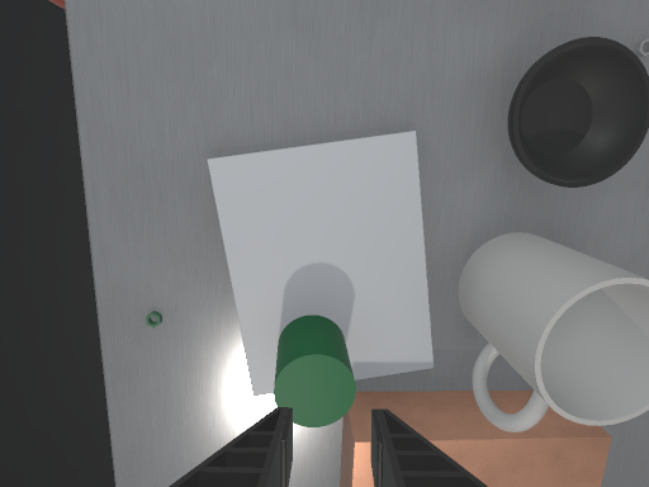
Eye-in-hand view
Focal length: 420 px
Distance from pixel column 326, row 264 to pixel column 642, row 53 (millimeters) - 248 mm
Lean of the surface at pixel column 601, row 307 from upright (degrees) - 0 deg
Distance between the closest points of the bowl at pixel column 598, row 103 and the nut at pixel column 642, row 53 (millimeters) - 27 mm
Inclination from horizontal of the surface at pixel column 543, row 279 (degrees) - 90 deg
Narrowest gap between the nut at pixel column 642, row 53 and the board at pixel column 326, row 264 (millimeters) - 154 mm
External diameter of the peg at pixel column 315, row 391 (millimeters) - 49 mm
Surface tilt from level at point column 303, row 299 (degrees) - 0 deg
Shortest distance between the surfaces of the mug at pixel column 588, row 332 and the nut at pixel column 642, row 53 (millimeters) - 132 mm
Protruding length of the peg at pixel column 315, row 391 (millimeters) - 57 mm
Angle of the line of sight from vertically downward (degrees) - 14 deg
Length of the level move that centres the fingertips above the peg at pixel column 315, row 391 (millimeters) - 65 mm
